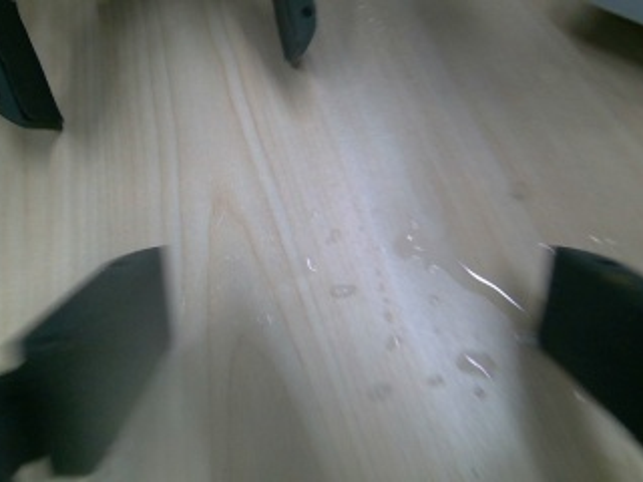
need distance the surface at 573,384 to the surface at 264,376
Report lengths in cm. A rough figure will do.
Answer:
7 cm
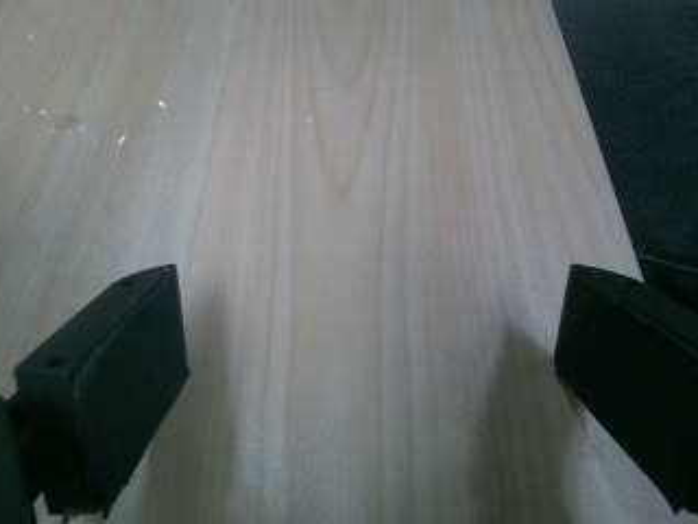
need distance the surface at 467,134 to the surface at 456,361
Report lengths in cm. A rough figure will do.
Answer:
7 cm
